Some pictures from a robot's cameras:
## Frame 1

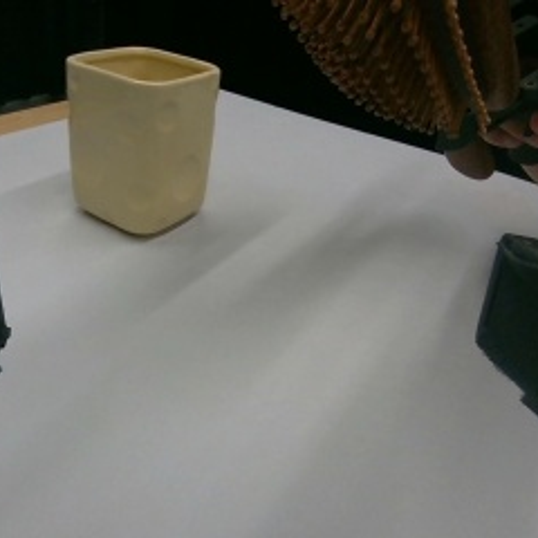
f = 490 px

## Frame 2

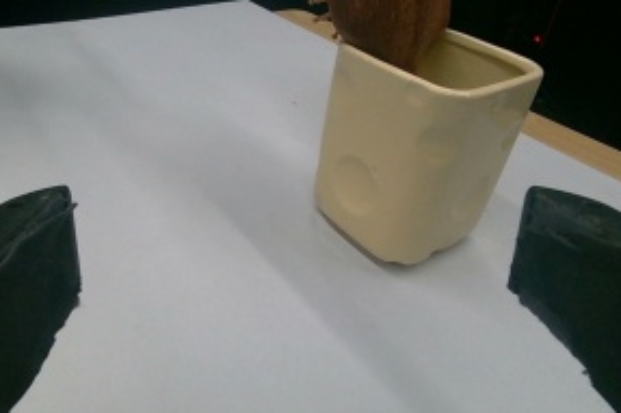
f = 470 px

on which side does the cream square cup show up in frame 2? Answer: right
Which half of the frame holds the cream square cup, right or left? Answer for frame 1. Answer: left
